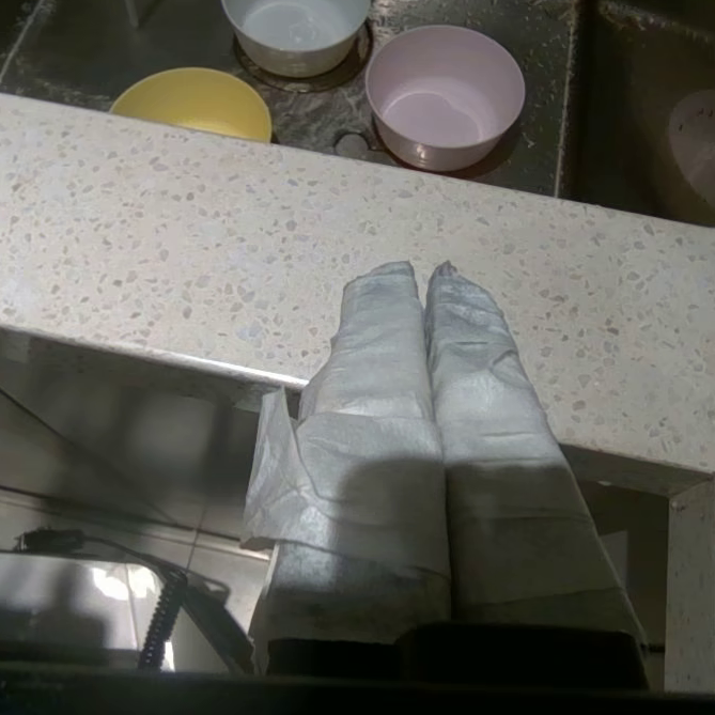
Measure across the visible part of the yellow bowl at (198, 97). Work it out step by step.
Real span ~ 10.7 cm
Edge pixels: (132, 85), (268, 111)
Span in pixels = sqrt((268 - 132)**2 + (111 - 85)**2) = 138 px
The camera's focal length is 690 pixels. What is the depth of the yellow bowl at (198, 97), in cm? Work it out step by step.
Depth = focal length * real span / span in pixels = 690 * 10.7 / 138 = 53.5 cm
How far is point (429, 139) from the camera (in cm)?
55.2
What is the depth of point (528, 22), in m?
0.62
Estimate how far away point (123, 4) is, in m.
0.62
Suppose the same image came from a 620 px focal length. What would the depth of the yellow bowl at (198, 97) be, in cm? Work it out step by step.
Depth = focal length * real span / span in pixels = 620 * 10.7 / 138 = 48.1 cm
